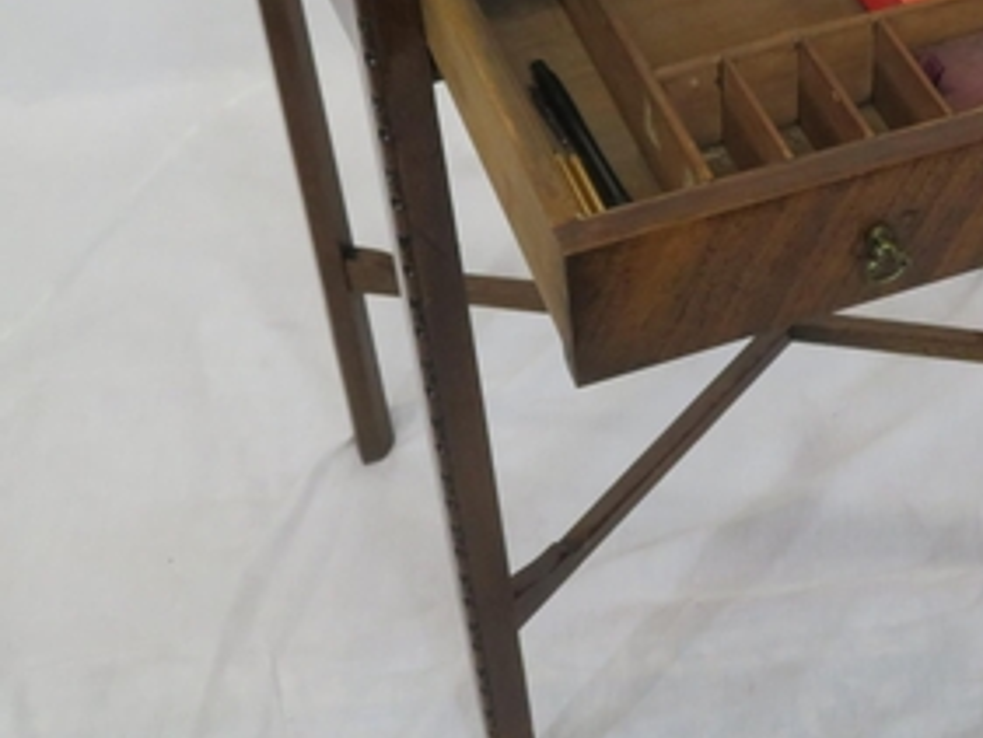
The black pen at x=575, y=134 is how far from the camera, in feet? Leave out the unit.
5.2

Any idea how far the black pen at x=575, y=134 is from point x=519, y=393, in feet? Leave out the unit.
2.2

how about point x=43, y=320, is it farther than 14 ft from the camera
nope

